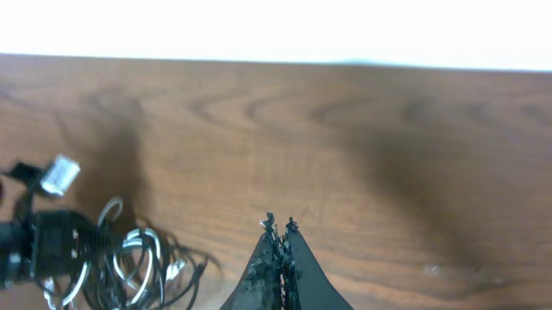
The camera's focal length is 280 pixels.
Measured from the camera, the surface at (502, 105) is 41 cm away.
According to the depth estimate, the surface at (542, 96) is 41 cm from the camera.
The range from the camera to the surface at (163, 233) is 39 cm.
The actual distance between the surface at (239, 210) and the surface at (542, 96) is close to 47 cm.
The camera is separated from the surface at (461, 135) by 40 cm.
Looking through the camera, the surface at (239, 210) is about 39 cm away.
